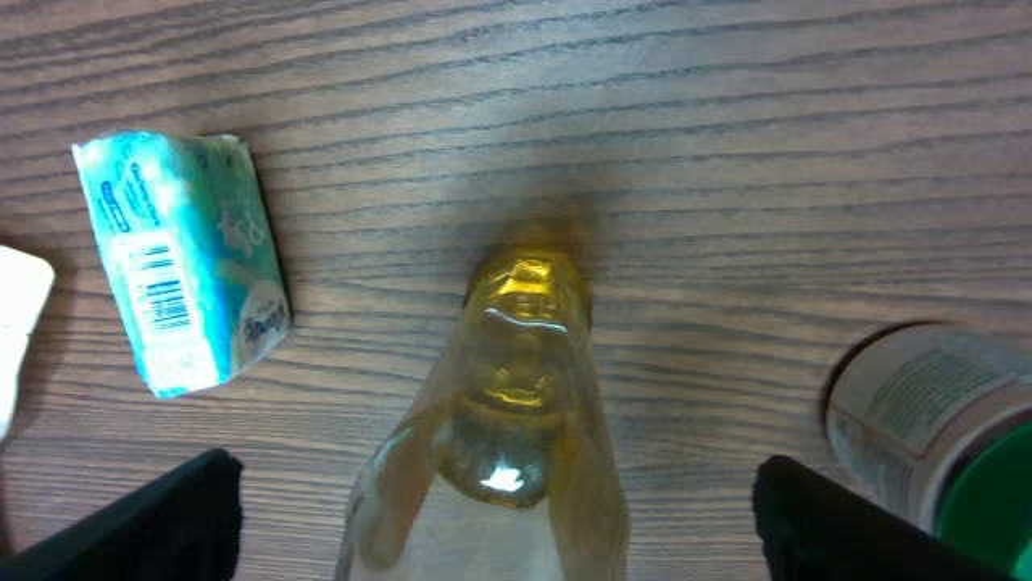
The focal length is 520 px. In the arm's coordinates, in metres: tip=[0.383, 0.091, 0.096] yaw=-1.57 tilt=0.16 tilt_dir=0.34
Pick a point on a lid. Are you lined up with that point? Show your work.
Lid: pixel (984, 526)
Where the gripper would land: (528, 306)
Offset right in the picture ≈ 0.110 m
Offset up in the picture ≈ -0.027 m
Picture right, in the arm's axes = (cos(yaw), sin(yaw)) = (cos(-1.57), sin(-1.57)) = (0.001, -1.000)
Picture up, in the arm's axes = (-sin(yaw), cos(yaw)) = (1.000, 0.001)
Move = offset right * picture right + offset up * picture up = 0.110 * (0.001, -1.000) + (-0.027) * (1.000, 0.001) = (-0.027, -0.110) m
Goal = tip + move = (0.383, 0.091) + (-0.027, -0.110) = (0.356, -0.019) m
Distance to move = sqrt((-0.027)^2 + (-0.110)^2) = 0.113 m
Lined up (within 0.02 m)? 0.113 >= 0.02, so no
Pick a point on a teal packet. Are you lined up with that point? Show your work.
Teal packet: pixel (170, 186)
Where the gripper would land: (528, 306)
Offset right in the picture ≈ -0.099 m
Offset up in the picture ≈ 0.047 m
Picture right, in the arm's axes = (cos(yaw), sin(yaw)) = (cos(-1.57), sin(-1.57)) = (0.001, -1.000)
Picture up, in the arm's axes = (-sin(yaw), cos(yaw)) = (1.000, 0.001)
Move = offset right * picture right + offset up * picture up = -0.099 * (0.001, -1.000) + 0.047 * (1.000, 0.001) = (0.047, 0.099) m
Goal = tip + move = (0.383, 0.091) + (0.047, 0.099) = (0.430, 0.190) m
Distance to move = sqrt(0.047^2 + 0.099^2) = 0.110 m
Lined up (within 0.02 m)? 0.110 >= 0.02, so no
